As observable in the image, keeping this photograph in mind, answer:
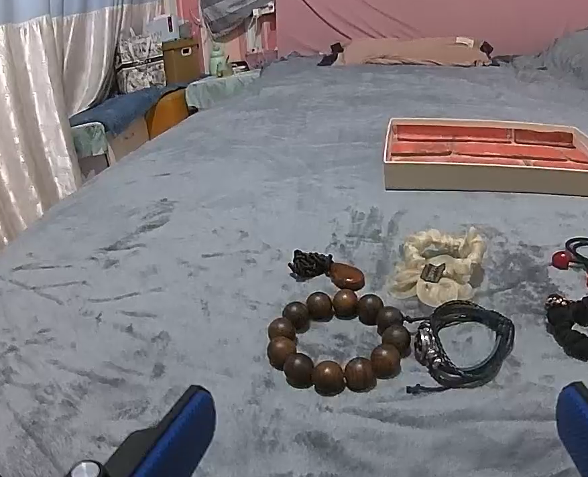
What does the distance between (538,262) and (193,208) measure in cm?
39.2

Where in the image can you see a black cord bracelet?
(466,344)

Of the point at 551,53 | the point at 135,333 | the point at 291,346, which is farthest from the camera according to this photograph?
the point at 551,53

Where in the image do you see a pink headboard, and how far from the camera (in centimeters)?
(456, 3), 170.7 centimeters

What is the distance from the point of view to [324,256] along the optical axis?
355 mm

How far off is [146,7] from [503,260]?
8.431 feet

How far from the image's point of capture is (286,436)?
21.2cm

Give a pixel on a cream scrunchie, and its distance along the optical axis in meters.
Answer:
(440, 270), 0.303 meters

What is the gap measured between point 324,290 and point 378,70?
4.325 feet

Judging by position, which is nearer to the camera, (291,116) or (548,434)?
(548,434)

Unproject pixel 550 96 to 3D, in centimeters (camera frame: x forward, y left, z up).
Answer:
(96.6, -70.9, 42.6)

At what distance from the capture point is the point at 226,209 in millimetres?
488

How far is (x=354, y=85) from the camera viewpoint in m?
1.163

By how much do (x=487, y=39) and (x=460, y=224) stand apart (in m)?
1.834

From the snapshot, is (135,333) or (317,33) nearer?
(135,333)

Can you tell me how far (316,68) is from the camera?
5.097 ft

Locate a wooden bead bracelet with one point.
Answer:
[339,341]

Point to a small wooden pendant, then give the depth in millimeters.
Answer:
[332, 270], 344 millimeters

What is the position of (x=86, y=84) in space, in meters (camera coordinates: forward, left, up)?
(1.878, 1.126, 0.799)

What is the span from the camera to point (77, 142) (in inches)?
64.61

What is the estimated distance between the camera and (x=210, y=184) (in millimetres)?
569

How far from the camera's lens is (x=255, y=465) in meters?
0.197
